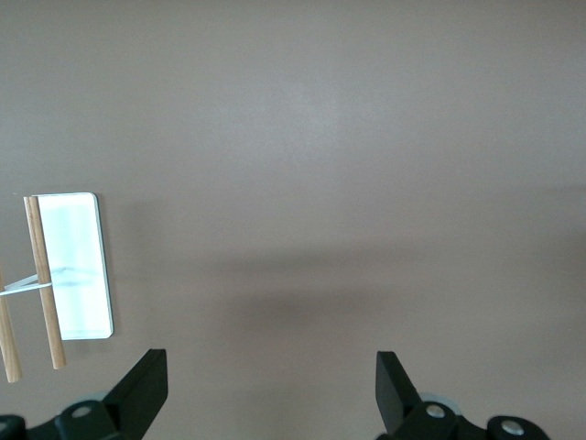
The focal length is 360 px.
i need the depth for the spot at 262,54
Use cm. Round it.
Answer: Around 52 centimeters
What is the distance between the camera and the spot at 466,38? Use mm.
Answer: Around 508 millimeters
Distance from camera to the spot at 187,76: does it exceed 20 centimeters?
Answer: Yes
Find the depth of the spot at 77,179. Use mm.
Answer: Around 554 millimeters
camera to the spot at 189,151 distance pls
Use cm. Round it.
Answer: Around 54 centimeters
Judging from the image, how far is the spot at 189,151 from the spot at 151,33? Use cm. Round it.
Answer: Around 18 centimeters
